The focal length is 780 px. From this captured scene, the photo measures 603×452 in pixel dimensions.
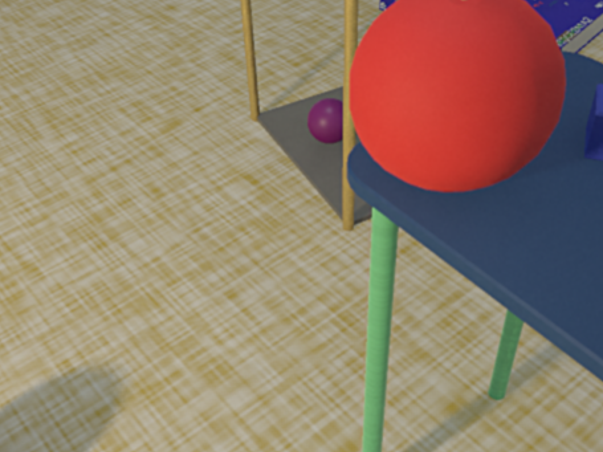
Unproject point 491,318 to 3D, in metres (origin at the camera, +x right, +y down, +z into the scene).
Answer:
(0.132, 0.065, 0.545)

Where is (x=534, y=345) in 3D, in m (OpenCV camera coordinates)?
(0.156, 0.080, 0.527)

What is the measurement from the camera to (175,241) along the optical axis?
613 mm

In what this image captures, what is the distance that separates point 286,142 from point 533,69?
464 mm

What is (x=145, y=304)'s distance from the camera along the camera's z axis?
56.4 cm

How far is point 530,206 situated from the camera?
0.276m

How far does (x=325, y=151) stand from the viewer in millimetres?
684

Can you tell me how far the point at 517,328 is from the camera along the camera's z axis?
44.8 cm

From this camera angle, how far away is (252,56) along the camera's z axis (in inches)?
26.97

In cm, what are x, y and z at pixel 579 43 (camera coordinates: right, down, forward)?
(27.8, -18.3, 79.6)

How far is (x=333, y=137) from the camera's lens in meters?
0.672

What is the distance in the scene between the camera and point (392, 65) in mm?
245

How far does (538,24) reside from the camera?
0.249m
